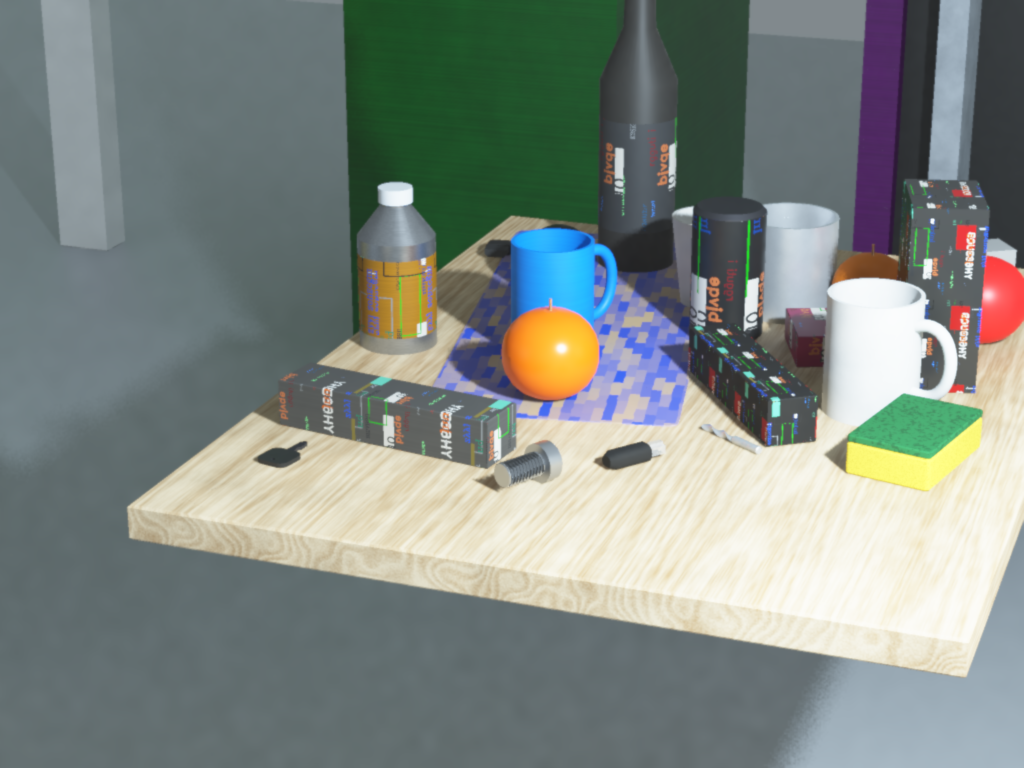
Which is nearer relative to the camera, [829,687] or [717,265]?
[717,265]

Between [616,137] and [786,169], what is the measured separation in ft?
9.920

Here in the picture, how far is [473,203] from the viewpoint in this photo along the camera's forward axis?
3520mm

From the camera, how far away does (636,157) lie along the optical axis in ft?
6.834

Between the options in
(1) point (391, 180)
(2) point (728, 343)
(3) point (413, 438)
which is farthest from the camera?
(1) point (391, 180)

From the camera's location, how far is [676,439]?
5.652ft

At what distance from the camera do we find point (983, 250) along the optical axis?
1770 millimetres

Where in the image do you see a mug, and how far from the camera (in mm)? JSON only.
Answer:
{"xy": [877, 348], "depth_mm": 1721}

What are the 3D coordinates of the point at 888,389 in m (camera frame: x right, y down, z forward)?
(0.304, 0.004, 1.734)

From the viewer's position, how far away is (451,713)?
266.1cm

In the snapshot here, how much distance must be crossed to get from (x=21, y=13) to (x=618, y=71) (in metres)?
5.116

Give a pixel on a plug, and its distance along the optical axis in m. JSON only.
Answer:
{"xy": [498, 248], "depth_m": 2.168}

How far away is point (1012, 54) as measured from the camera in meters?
3.113

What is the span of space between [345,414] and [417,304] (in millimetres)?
210

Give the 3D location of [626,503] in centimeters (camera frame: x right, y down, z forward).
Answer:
(8.6, 8.9, 160.5)

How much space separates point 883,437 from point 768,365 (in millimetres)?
155

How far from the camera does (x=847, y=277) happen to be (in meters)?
1.951

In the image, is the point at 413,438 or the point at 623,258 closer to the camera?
the point at 413,438

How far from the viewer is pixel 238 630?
2.869 metres
